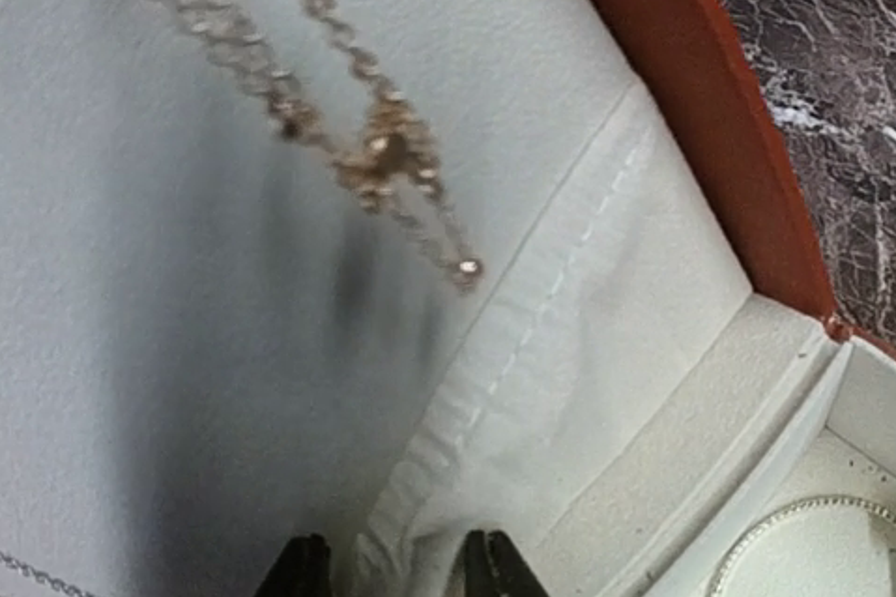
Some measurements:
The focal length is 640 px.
**Question:** Next target the jewelry box at x=120, y=350: what gripper-frame move gets the fingertips there? [m]
**Answer:** 0.04 metres to the left, 0.04 metres up and 0.00 metres back.

